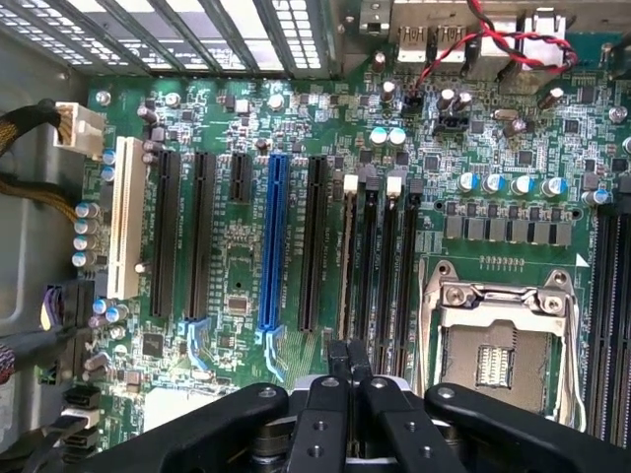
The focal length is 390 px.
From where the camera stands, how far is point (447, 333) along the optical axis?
0.19 meters

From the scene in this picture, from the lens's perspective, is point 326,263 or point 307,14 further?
point 326,263

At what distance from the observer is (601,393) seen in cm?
18.5

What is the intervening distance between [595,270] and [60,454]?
29.9 centimetres

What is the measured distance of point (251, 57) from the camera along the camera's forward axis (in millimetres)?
188

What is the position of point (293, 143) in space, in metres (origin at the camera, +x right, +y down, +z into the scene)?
(-0.011, -0.052, 0.206)

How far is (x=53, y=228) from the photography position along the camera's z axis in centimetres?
20.7

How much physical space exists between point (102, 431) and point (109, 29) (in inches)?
8.28

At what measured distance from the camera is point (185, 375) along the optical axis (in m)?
0.21

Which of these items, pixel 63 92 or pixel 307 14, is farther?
pixel 63 92

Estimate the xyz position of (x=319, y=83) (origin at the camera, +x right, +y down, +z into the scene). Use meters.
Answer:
(0.003, -0.083, 0.204)

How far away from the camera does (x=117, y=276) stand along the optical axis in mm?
203

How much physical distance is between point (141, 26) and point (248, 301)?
138 mm

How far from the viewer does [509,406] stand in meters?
0.10

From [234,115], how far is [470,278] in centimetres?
15.1

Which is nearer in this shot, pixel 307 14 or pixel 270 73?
pixel 307 14

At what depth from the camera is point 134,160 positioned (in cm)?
20.3

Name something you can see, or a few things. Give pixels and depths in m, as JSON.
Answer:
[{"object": "motherboard", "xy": [296, 245], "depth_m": 0.206}]
